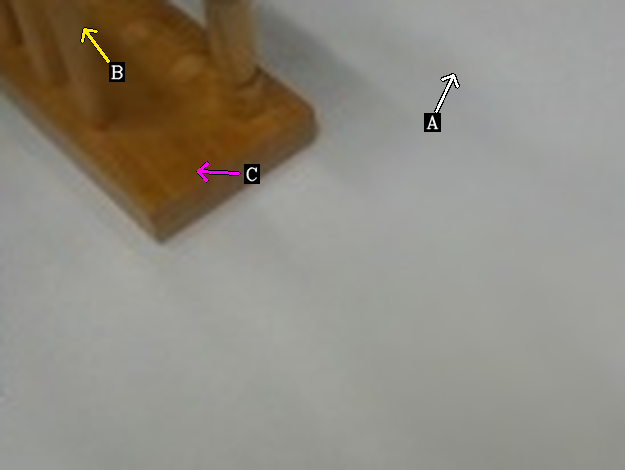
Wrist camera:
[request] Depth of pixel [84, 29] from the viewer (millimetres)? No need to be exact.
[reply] 302 mm.
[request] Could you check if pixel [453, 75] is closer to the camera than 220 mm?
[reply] No.
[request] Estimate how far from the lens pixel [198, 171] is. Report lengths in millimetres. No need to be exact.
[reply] 316 mm.
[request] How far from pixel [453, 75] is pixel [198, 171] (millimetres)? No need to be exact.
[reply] 105 mm.
